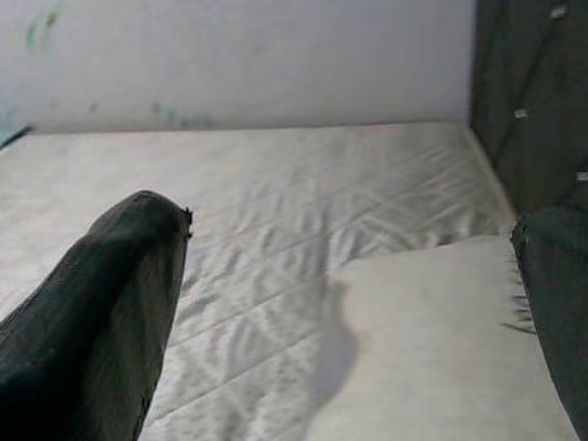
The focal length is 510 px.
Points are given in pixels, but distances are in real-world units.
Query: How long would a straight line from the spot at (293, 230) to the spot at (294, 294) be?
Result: 6.9 inches.
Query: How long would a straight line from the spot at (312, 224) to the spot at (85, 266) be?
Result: 33.8 inches.
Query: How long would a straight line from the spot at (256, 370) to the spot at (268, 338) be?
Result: 2.2 inches.
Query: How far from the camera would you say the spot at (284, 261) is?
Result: 33.3 inches.
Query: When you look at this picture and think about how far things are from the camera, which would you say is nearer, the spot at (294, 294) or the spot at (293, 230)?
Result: The spot at (294, 294).
